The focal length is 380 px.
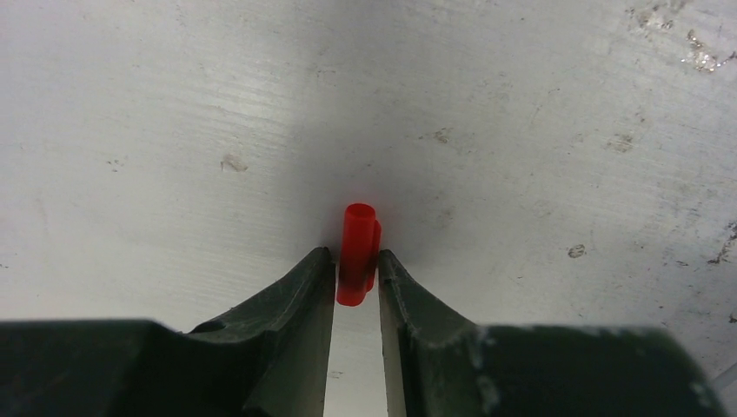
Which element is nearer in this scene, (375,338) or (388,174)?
(388,174)

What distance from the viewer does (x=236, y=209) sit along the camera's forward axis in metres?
0.137

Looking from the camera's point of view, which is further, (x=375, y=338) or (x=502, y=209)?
(x=375, y=338)

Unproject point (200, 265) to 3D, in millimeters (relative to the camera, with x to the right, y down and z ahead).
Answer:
(-65, 21, 147)

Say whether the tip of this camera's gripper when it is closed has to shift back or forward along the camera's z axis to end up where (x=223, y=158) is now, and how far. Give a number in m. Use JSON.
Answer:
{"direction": "back", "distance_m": 0.023}

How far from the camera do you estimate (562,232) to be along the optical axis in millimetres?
146

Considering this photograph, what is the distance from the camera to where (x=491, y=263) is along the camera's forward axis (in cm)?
15.4

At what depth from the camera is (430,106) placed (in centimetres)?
12.0

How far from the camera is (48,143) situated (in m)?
0.121

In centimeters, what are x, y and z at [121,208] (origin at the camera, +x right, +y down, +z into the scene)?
(-8.8, -0.1, 13.3)

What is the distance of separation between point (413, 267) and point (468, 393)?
12.4 centimetres

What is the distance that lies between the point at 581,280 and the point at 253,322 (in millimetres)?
142

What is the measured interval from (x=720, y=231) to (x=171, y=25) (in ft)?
0.686

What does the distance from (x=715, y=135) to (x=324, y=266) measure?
0.139m

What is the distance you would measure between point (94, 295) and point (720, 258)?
259 mm

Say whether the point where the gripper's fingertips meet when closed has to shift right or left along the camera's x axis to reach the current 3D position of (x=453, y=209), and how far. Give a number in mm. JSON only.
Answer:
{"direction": "right", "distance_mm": 37}

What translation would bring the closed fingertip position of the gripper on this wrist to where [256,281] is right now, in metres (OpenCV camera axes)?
(-0.039, 0.011, 0.003)

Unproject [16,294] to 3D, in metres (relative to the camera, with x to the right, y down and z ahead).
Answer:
(-0.143, 0.033, 0.152)

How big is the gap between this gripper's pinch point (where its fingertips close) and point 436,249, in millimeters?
33

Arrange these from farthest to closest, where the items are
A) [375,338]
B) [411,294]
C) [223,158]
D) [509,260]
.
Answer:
[375,338]
[509,260]
[223,158]
[411,294]

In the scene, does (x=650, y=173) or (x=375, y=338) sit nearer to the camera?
(x=650, y=173)

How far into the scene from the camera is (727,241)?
5.90 inches

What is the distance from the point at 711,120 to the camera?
0.124m

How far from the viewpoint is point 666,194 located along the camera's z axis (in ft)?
0.453

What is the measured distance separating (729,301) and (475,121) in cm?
15.2

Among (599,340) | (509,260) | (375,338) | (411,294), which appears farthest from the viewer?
(375,338)

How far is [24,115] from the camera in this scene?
11.6cm
